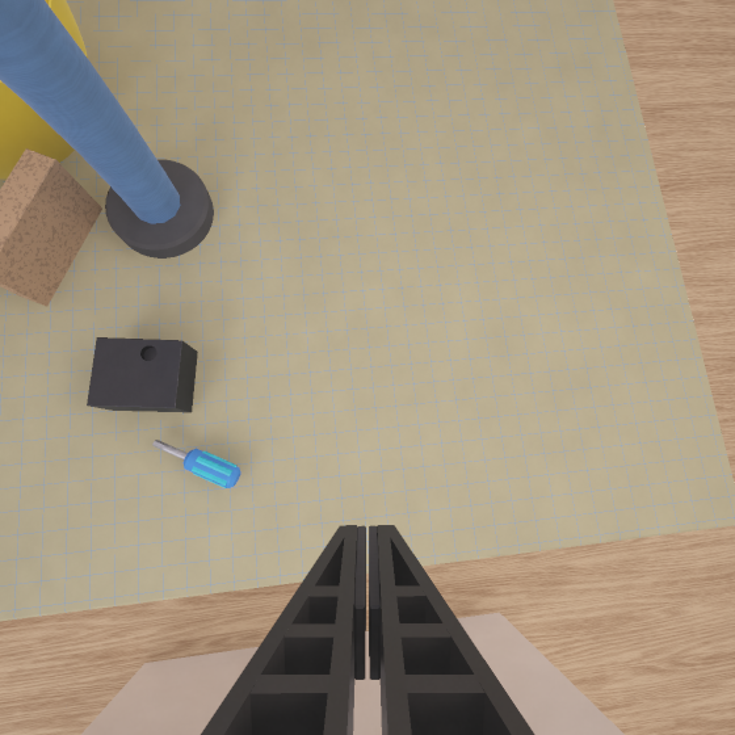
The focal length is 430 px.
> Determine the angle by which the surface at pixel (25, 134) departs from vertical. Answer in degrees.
9°
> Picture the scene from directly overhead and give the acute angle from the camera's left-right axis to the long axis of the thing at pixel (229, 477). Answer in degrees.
23°
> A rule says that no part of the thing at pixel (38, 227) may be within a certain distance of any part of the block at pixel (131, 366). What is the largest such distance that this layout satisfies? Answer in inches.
3.0 in
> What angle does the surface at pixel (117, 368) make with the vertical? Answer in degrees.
90°
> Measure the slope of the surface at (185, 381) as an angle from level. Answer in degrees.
90°
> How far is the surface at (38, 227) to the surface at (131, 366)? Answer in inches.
5.3 in
